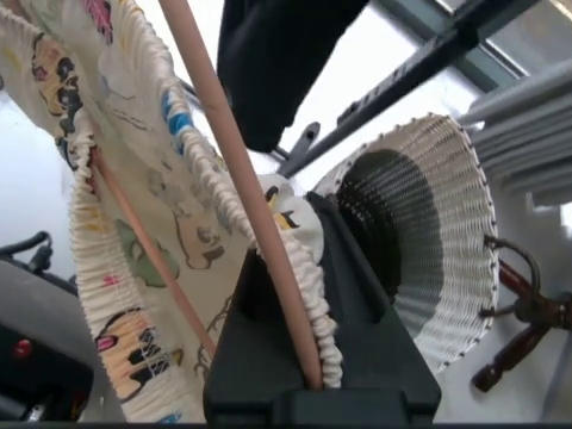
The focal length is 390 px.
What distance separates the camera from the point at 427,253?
86.7 centimetres

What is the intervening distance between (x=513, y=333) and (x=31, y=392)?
4.210 feet

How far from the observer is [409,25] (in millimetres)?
1227

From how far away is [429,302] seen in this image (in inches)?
32.93

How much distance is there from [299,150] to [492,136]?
0.558 meters

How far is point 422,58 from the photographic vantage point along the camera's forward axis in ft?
1.445

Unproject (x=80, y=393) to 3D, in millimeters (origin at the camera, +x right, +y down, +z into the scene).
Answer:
(-382, 334, 689)

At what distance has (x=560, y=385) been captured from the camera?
4.081ft

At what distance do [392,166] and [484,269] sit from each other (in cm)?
29.2

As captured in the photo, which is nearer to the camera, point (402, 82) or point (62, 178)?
point (402, 82)

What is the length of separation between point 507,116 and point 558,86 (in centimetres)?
16.6

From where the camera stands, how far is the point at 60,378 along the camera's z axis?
67.7 cm

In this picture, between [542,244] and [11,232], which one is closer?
[11,232]

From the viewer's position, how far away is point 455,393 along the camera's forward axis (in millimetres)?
1158

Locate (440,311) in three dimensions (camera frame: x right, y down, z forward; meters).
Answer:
(0.311, 0.196, 0.796)

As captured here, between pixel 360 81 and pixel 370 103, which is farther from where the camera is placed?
pixel 360 81

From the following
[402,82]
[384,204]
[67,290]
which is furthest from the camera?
[384,204]

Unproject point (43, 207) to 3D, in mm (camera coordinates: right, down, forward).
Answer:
(-597, -16, 910)

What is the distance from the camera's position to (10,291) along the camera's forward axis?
64.7 cm

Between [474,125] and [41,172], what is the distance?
1243 mm

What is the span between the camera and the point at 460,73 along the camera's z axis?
1.269 meters

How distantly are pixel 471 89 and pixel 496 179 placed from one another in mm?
299

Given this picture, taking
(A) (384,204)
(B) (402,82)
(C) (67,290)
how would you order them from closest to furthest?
(B) (402,82)
(C) (67,290)
(A) (384,204)
